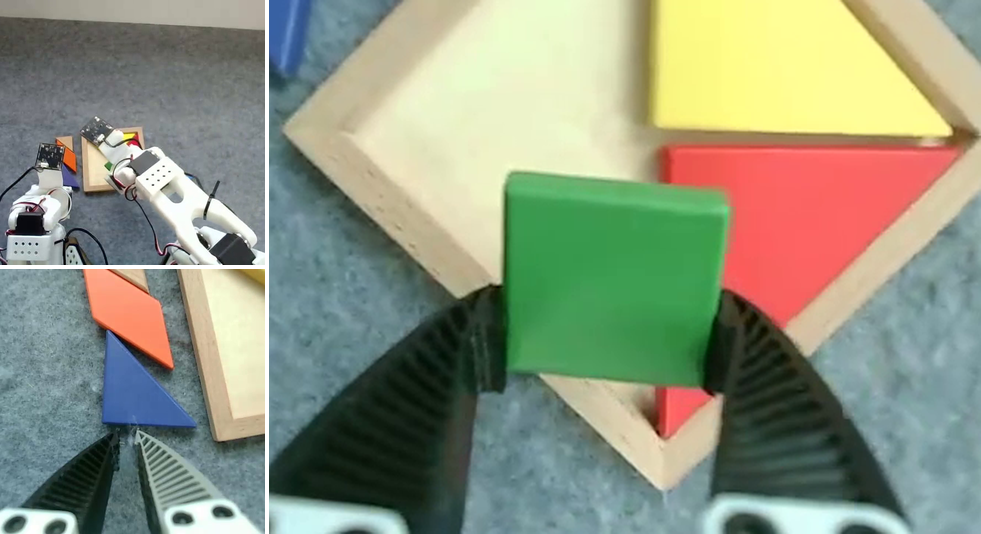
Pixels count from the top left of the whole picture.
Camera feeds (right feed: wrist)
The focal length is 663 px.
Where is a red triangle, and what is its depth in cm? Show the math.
Location: (825, 213)
Opposite edges: (810, 146), (810, 301)
Apparent span = 301 − 146 = 155 px
Actual span ≈ 3.6 cm
Distance from the camera = focal length × actual span ÷ apparent span = 663 × 3.6 ÷ 155 = 15.4 cm
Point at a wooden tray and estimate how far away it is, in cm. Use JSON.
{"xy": [384, 191], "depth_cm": 14.5}
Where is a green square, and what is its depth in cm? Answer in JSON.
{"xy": [614, 274], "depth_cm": 10.9}
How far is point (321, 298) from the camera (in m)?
0.156
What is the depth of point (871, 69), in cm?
14.9
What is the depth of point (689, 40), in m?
0.145
